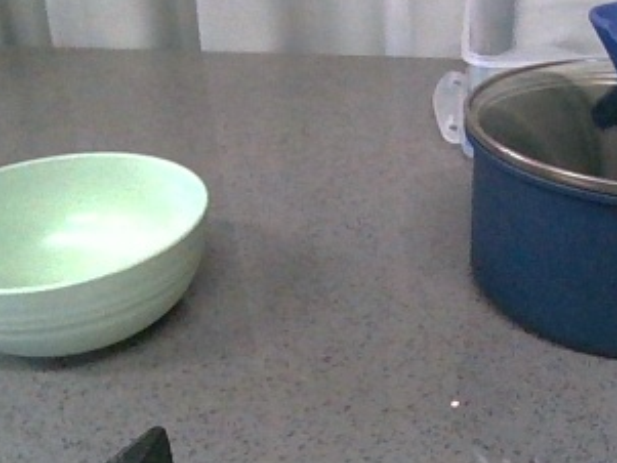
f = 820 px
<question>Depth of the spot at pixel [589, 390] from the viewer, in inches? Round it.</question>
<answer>13 inches</answer>
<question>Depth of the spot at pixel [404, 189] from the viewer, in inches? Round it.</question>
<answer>21 inches</answer>
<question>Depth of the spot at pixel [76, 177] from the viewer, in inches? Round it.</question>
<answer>18 inches</answer>
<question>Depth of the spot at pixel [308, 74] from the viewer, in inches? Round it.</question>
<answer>29 inches</answer>
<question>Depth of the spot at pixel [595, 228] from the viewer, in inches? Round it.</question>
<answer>13 inches</answer>
